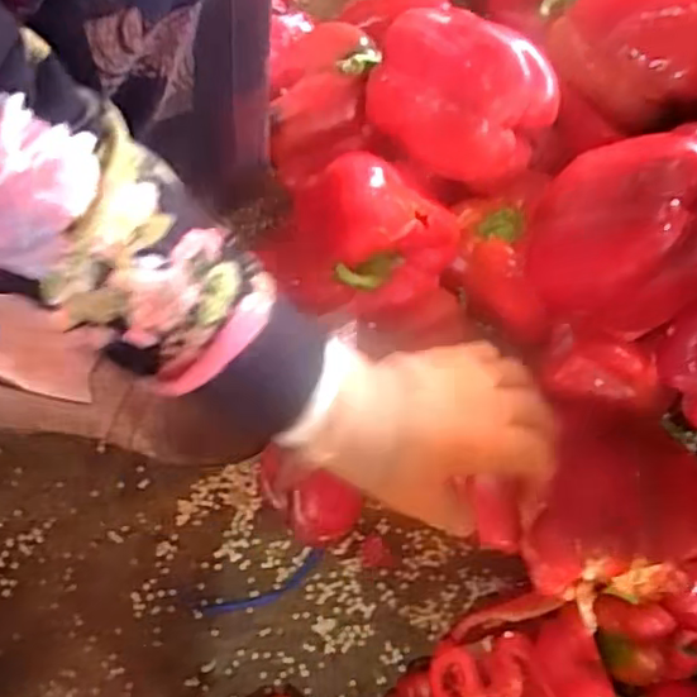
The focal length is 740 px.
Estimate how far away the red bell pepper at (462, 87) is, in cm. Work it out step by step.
Edges: (381, 36), (547, 133)
Real size ≈ 12.3 cm
Size in pixels = √((547 − 381)² + (133 − 36)²) = 192 px
Distance = focal length × real size / size in pixels = 740 × 12.3 / 192 = 47.4 cm
